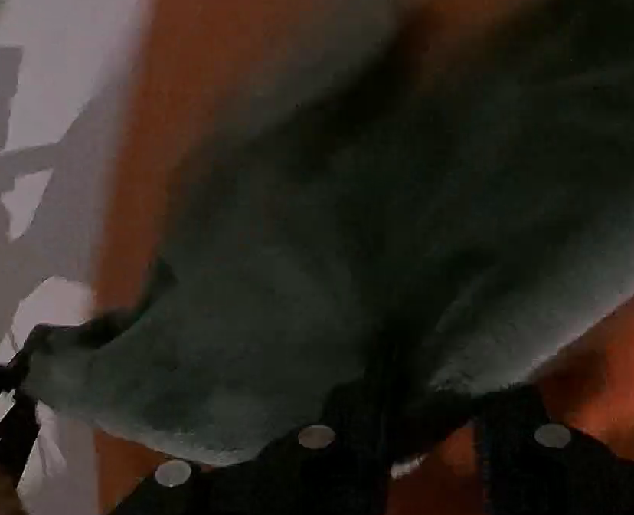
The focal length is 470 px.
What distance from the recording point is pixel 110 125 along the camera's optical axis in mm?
998

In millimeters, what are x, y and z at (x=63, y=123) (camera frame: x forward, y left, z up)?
(923, 589, 275)

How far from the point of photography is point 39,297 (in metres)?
0.830

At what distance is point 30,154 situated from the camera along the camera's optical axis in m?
0.865

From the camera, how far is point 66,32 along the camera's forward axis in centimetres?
94.6

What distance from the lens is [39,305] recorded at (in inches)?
32.53

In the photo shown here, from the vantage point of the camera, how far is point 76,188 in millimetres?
925

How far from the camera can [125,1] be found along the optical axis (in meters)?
1.061

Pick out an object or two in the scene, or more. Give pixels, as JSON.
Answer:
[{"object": "grey fleece garment", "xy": [511, 165]}]

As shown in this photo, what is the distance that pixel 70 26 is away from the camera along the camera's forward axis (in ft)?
3.125
